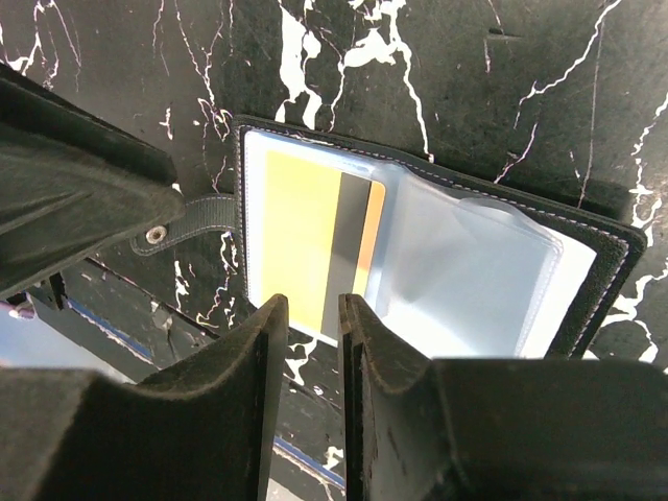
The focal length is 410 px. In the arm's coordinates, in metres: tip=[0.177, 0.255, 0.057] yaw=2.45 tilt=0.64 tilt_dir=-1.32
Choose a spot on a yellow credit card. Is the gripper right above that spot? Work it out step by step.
Yellow credit card: at (320, 221)
Spot straight below the gripper: (354, 260)
Error right in the image ≈ -0.016 m
Error up in the image ≈ 0.014 m
Image right, in the arm's axes = (cos(yaw), sin(yaw)) = (cos(2.45), sin(2.45)) = (-0.770, 0.638)
Image up, in the arm's axes = (-sin(yaw), cos(yaw)) = (-0.638, -0.770)
Move = error right · image right + error up · image up = -0.016 · (-0.770, 0.638) + 0.014 · (-0.638, -0.770) = (0.003, -0.021) m
Target = tip + move = (0.177, 0.255) + (0.003, -0.021) = (0.180, 0.234) m
Length of the move = √(0.003² + (-0.021)²) = 0.021 m
Lined up (within 0.02 m)? 0.021 ≥ 0.02, so no
